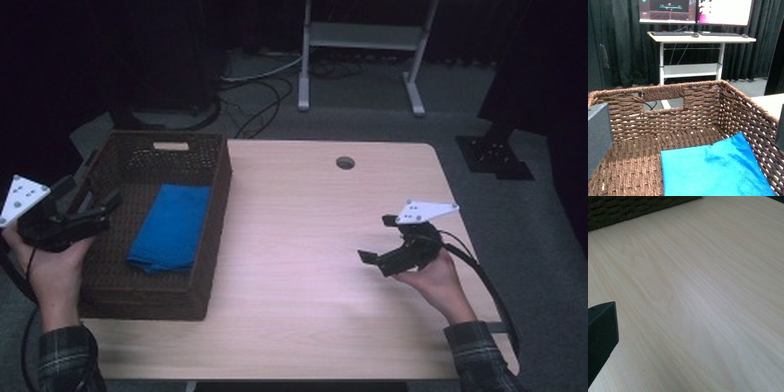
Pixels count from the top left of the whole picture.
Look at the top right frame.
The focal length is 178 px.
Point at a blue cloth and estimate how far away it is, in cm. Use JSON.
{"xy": [713, 169], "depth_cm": 28.5}
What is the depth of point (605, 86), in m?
1.54
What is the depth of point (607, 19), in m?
1.93
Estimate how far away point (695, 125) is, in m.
0.40
